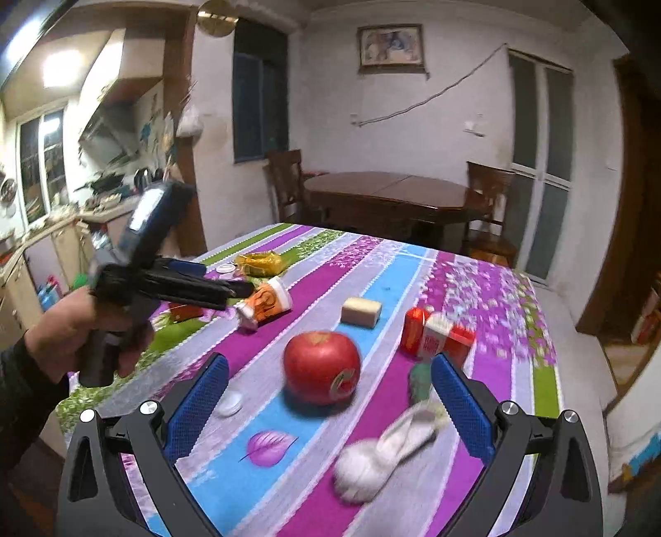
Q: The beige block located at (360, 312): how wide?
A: The beige block located at (360, 312): about 5.2 centimeters.
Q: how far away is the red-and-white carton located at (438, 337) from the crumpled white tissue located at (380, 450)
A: That's roughly 13.8 centimeters.
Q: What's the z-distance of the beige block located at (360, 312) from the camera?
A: It's roughly 32.6 centimeters from the lens.
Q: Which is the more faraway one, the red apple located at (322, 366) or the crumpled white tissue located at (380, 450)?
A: The red apple, by depth.
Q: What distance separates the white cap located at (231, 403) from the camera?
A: It's about 22.4 centimeters away.
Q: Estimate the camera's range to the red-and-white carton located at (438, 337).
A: 24.8 centimeters.
